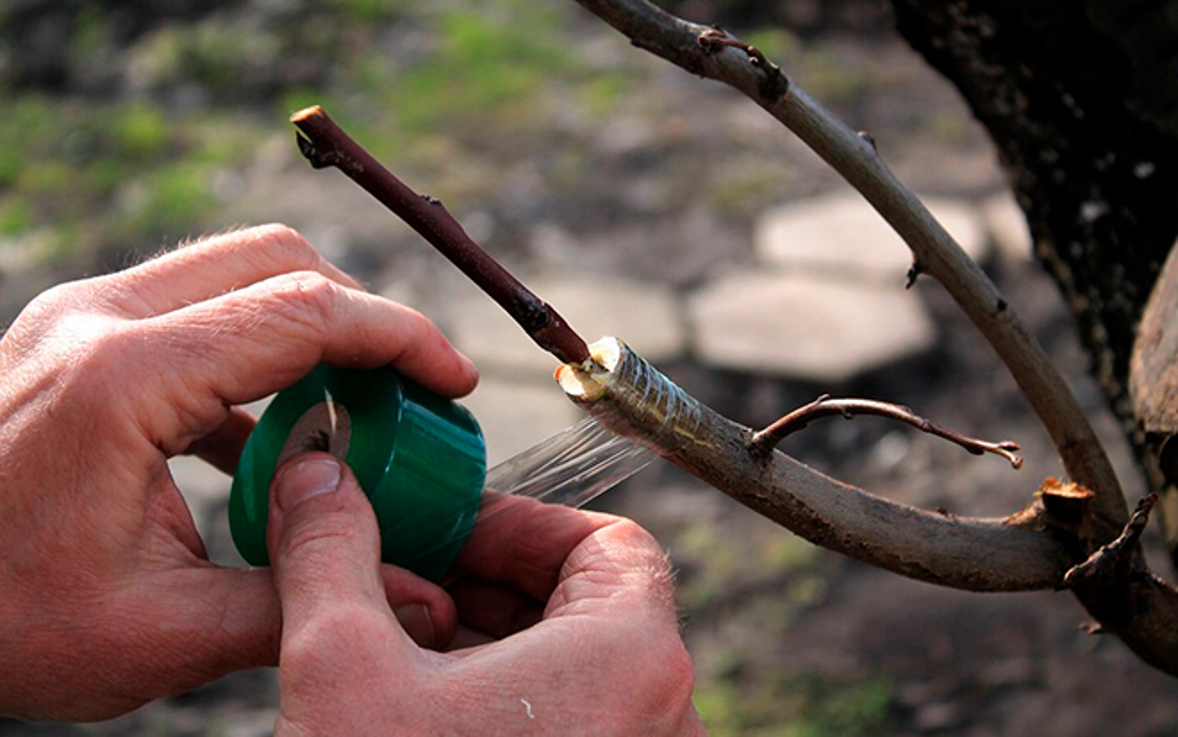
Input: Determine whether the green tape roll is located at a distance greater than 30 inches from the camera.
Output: No
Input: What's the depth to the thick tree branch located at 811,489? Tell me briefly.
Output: 19.7 inches.
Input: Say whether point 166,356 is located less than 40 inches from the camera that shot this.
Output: Yes
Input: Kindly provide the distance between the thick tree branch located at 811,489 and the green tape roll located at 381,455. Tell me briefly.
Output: 4.6 inches
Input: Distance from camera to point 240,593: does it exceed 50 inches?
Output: No
